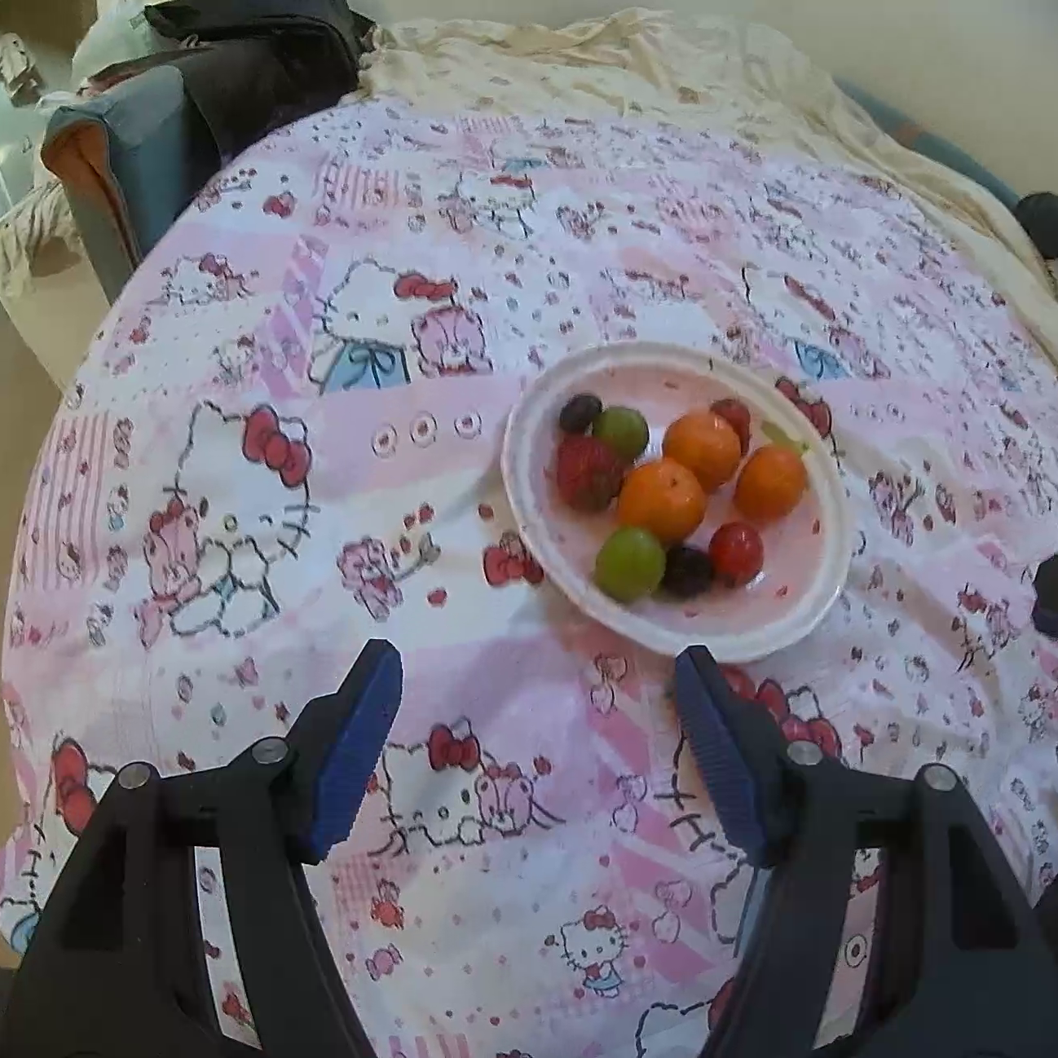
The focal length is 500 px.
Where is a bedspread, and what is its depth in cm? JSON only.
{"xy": [267, 480], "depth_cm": 22.9}
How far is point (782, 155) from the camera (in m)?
0.66
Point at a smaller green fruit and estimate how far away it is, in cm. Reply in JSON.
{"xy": [629, 561], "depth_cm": 21.6}
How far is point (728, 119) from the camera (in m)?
0.75
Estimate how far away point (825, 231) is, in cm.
45.5
